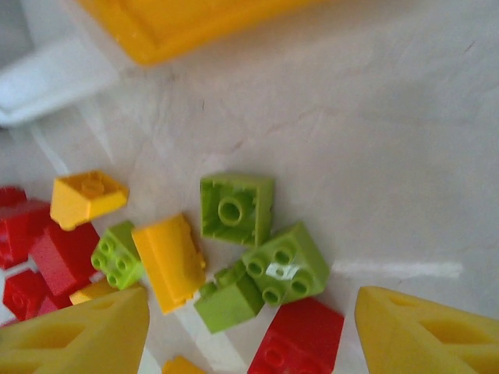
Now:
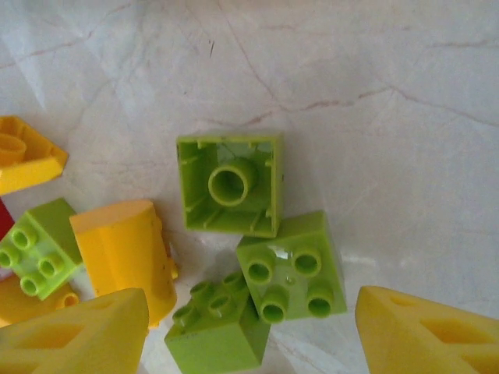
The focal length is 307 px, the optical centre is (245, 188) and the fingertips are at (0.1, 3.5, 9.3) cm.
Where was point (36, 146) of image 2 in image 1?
[110, 185]
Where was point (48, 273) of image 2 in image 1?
[122, 269]
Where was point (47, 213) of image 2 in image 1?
[119, 228]
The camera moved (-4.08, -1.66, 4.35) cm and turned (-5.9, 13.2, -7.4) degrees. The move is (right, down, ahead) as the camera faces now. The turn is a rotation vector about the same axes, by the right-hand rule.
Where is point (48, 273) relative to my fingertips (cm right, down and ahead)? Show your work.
In image 1: (122, 269)
Lens distortion: small
Corrected for the turn = (122, 269) rotated by (5.9, -13.2, 7.4) degrees = (25, 221)
Disparity in y = 221 - 273 = -52 px
Pixels from centre = 221 - 188 = 33 px
Depth = (focal length × move down - pixels from centre × move ahead) / disparity = (307 × (-1.66) - 33 × 4.35) / (-52) = (-509.62 - 143.55) / (-52) = -653.17 / (-52) = 12.6 cm
Right of the camera = (x - centre x) × depth / focal length = (48 - 245) × 12.6 / 307 = -8.1 cm
Down from the camera = (y - centre y) × depth / focal length = (273 - 188) × 12.6 / 307 = 3.5 cm
Offset = (right, down, depth) - fingertips = (-8.1, 3.5, 12.6) - (0.1, 3.5, 9.3) = (-8.2, 0.0, 3.3) cm
Between the fingers? no
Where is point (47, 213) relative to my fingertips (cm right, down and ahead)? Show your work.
In image 1: (119, 228)
Lens distortion: small
Corrected for the turn = (119, 228) rotated by (5.9, -13.2, 7.4) degrees = (24, 176)
Disparity in y = 176 - 213 = -37 px
Pixels from centre = 176 - 188 = -12 px
Depth = (focal length × move down - pixels from centre × move ahead) / disparity = (307 × (-1.66) - (-12) × 4.35) / (-37) = (-509.62 - (-52.2)) / (-37) = -457.42 / (-37) = 12.4 cm
Right of the camera = (x - centre x) × depth / focal length = (47 - 245) × 12.4 / 307 = -8.0 cm
Down from the camera = (y - centre y) × depth / focal length = (213 - 188) × 12.4 / 307 = 1.0 cm
Offset = (right, down, depth) - fingertips = (-8.0, 1.0, 12.4) - (0.1, 3.5, 9.3) = (-8.1, -2.5, 3.1) cm
Between the fingers? no
